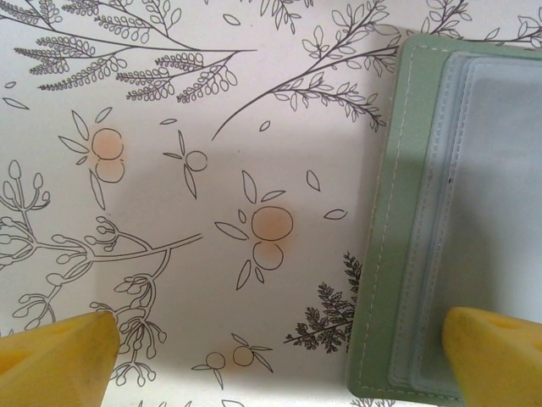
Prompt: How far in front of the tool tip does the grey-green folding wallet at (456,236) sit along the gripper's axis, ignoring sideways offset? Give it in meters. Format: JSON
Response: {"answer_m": 0.012}

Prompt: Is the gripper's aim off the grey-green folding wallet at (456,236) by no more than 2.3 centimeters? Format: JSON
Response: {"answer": false}

